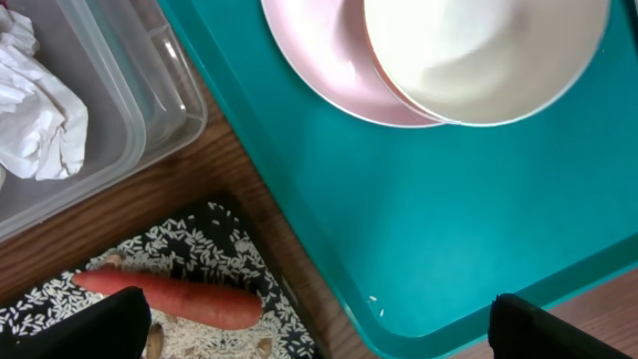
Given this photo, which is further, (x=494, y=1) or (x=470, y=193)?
(x=470, y=193)

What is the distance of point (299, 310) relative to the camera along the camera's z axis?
278mm

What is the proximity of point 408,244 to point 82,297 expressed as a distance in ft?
0.817

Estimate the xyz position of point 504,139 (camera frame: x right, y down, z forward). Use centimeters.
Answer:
(13.0, -2.8, 24.9)

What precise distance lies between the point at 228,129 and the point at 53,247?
0.522ft

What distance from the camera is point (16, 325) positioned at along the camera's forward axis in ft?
0.899

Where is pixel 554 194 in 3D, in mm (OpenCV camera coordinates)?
(173, 11, 260)

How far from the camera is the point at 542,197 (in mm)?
261

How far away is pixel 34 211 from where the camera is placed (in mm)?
247

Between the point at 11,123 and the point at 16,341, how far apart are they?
0.599 ft

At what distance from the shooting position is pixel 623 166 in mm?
256

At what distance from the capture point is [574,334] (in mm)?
70

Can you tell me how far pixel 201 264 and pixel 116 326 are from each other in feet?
0.628

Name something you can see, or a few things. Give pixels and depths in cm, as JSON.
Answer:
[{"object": "carrot", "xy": [170, 296], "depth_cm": 24.6}]

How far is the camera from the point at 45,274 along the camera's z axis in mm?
268

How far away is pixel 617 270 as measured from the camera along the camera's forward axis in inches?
10.28

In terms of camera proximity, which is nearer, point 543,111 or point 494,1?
point 494,1

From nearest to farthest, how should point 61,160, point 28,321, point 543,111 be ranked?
point 61,160 → point 543,111 → point 28,321
